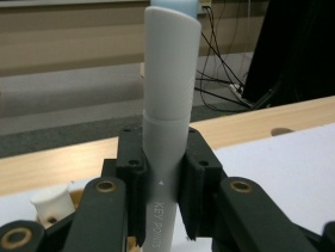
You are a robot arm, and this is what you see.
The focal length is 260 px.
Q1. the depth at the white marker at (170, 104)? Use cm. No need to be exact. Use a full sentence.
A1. In camera coordinates, the white marker at (170, 104) has a depth of 8 cm.

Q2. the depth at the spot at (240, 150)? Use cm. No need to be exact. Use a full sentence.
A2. In camera coordinates, the spot at (240, 150) has a depth of 39 cm.

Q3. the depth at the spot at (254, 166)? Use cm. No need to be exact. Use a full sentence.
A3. In camera coordinates, the spot at (254, 166) has a depth of 36 cm.

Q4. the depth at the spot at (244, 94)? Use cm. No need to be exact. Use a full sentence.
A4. In camera coordinates, the spot at (244, 94) has a depth of 157 cm.

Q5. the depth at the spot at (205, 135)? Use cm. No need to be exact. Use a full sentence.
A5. In camera coordinates, the spot at (205, 135) has a depth of 44 cm.

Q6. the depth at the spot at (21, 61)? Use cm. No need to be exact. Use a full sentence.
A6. In camera coordinates, the spot at (21, 61) has a depth of 130 cm.

